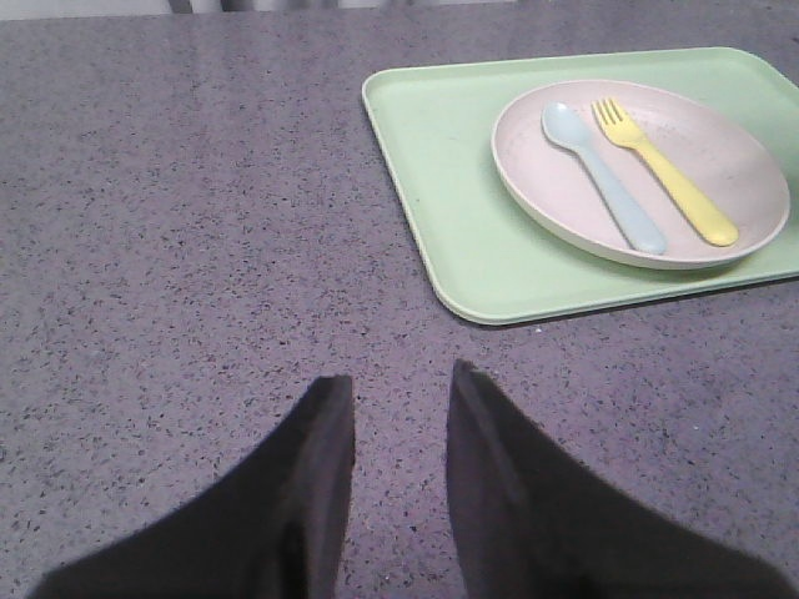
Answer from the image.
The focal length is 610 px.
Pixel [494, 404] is 188 millimetres above the countertop.
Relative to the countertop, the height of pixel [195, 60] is 0 millimetres.
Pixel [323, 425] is 190 millimetres above the countertop.
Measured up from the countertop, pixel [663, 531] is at 211 millimetres.
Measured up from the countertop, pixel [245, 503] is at 204 millimetres.
